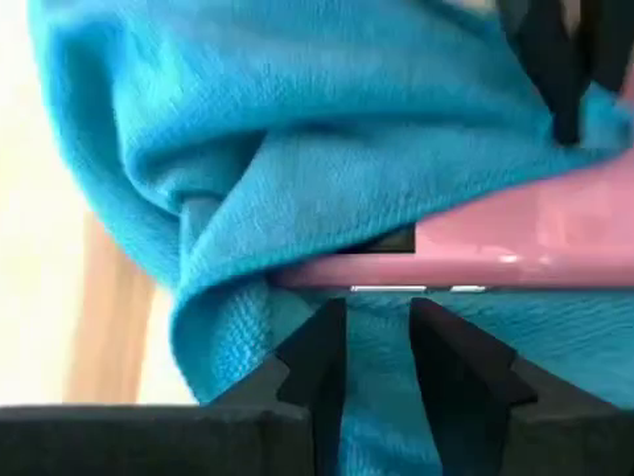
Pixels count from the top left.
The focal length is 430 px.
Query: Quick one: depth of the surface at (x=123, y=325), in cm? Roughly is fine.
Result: 15 cm
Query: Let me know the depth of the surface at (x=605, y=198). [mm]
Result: 115 mm
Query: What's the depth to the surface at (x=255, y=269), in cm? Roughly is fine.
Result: 11 cm
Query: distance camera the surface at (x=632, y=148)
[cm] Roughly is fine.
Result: 12 cm
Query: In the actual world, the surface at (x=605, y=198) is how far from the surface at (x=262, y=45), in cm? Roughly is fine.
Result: 11 cm
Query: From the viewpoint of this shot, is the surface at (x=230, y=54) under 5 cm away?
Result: no
